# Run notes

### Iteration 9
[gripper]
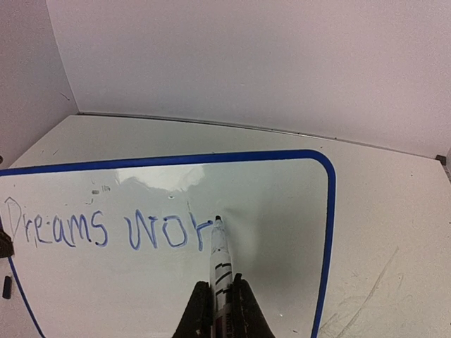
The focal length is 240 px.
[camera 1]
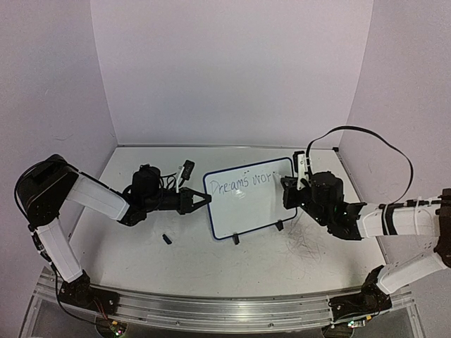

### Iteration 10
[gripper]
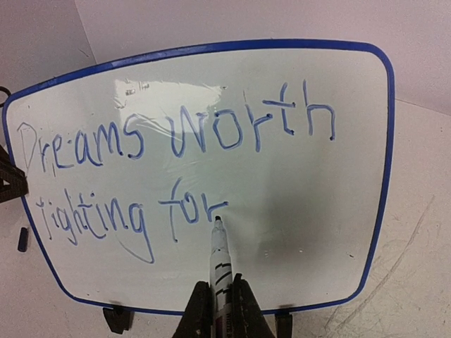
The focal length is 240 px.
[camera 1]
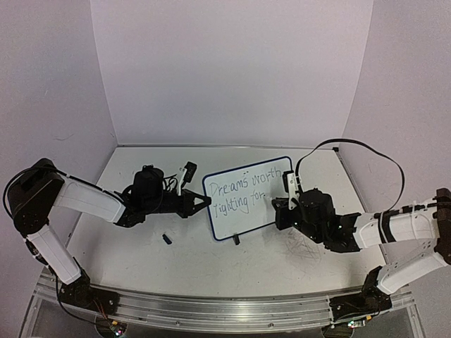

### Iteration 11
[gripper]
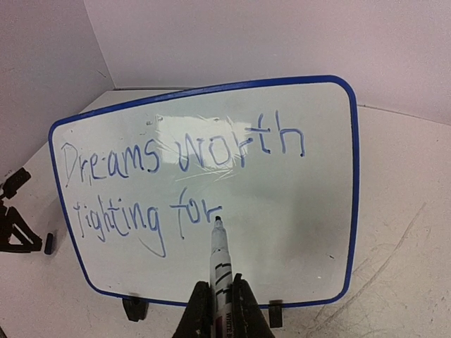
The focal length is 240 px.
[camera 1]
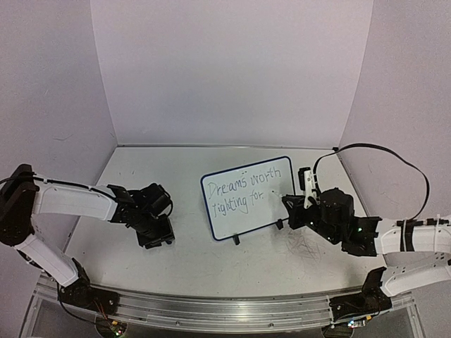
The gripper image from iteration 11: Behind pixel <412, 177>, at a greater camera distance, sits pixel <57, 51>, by 27.9 cm.
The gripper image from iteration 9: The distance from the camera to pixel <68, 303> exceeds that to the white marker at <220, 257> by 6.4 cm.
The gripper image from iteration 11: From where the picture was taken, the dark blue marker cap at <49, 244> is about 33.7 cm away.
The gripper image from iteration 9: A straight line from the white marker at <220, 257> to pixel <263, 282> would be 7.6 cm long.
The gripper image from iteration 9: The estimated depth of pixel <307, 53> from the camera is 42.2 cm.
